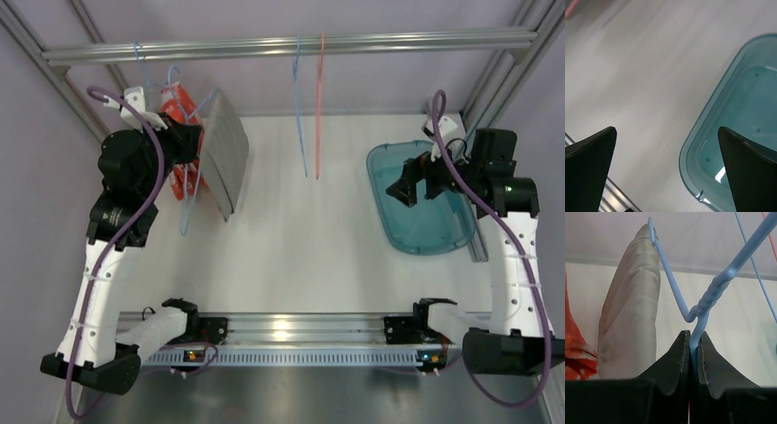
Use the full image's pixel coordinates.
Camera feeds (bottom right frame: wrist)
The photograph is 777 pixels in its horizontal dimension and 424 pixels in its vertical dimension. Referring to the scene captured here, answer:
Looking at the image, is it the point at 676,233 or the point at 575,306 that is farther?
the point at 676,233

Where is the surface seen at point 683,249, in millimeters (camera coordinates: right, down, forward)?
(38, -198, 720)

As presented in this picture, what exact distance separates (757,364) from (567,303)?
48.4 centimetres

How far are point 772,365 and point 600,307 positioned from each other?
1.558ft

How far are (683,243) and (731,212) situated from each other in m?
0.15

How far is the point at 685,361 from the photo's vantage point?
98 millimetres

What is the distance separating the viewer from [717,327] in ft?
2.25

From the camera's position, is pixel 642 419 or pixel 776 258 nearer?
pixel 642 419

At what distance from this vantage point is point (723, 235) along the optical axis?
69.1 centimetres

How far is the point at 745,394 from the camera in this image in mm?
32

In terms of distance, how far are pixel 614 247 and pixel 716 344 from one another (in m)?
0.37

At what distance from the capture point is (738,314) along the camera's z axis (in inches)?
28.84

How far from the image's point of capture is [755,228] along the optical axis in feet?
2.25

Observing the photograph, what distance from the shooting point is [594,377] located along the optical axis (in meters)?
0.53

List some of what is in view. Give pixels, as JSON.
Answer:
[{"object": "blue hanger", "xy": [708, 294]}]

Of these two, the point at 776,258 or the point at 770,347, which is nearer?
the point at 770,347

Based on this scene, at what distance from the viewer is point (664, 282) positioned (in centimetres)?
71.9

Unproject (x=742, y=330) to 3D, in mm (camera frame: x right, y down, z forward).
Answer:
(204, 36, 704)
